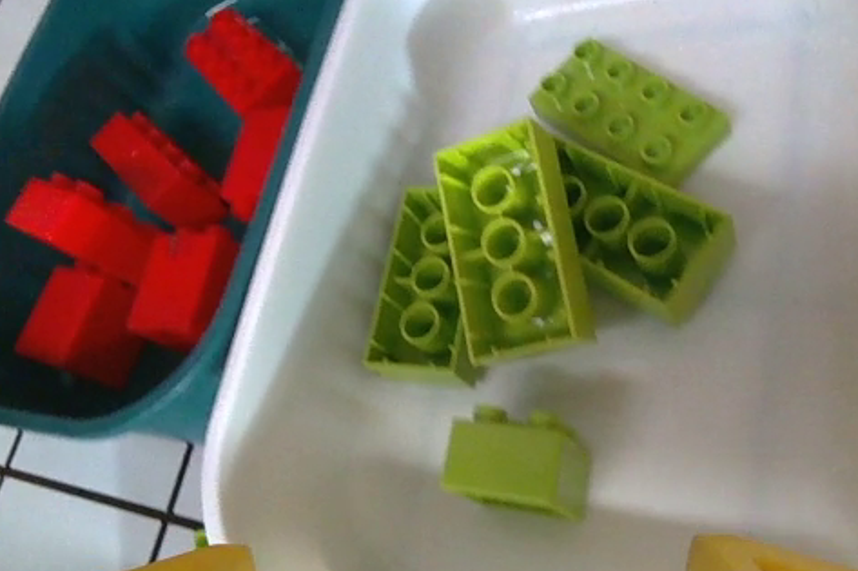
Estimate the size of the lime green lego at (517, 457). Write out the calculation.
Actual size ≈ 4.0 cm
Opposite edges: (448, 445), (589, 471)
Size in the image = √((589 - 448)² + (471 - 445)²) = 143 px
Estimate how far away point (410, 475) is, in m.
0.229
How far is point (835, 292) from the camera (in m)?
0.197
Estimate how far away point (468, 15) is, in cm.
26.7
